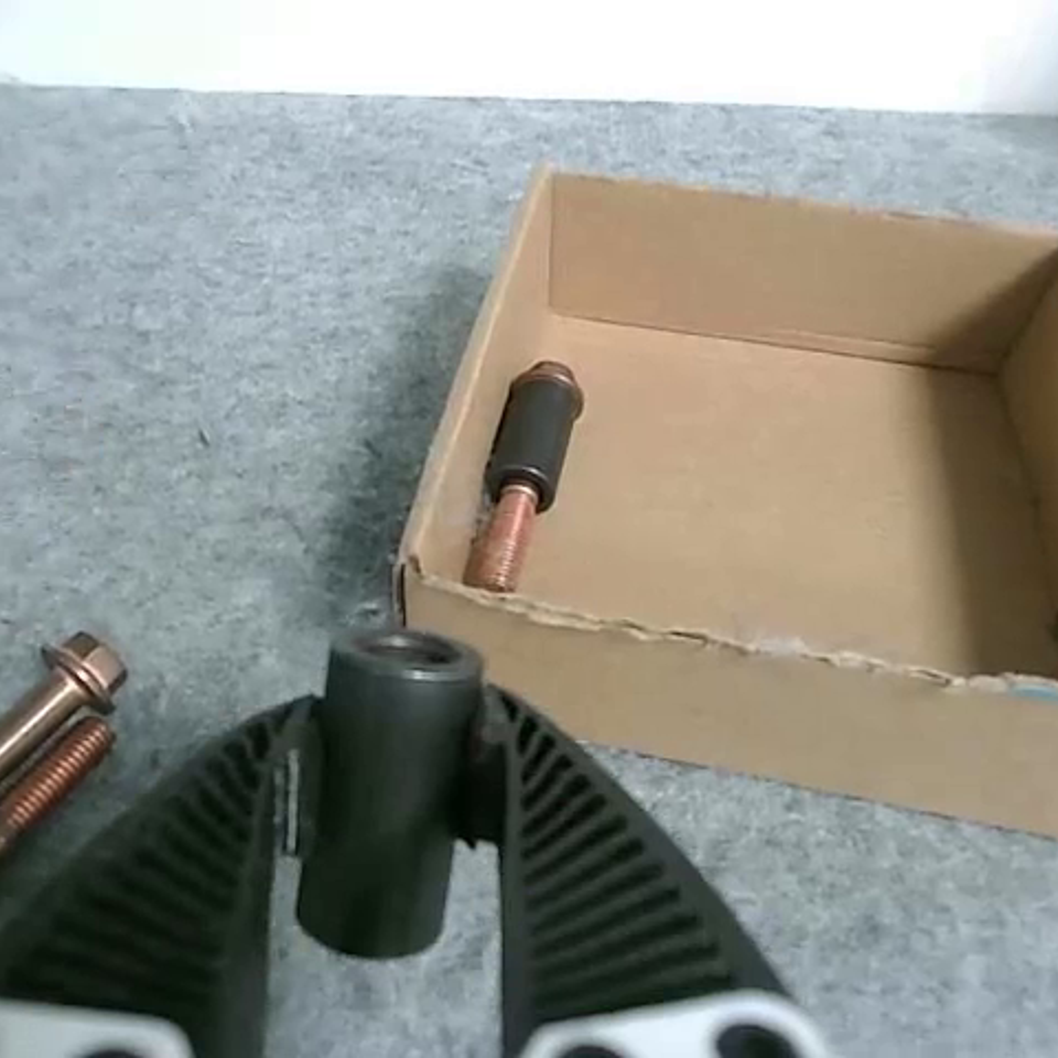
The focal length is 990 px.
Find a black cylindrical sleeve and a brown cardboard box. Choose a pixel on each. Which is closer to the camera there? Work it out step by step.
Black cylindrical sleeve: at (384, 827), depth ≈ 10.9 cm
Brown cardboard box: at (748, 695), depth ≈ 18.5 cm
Compare the depths: 10.9 < 18.5
Answer: black cylindrical sleeve
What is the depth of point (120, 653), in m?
0.228
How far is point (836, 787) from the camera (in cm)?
20.5
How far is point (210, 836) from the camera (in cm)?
9.3
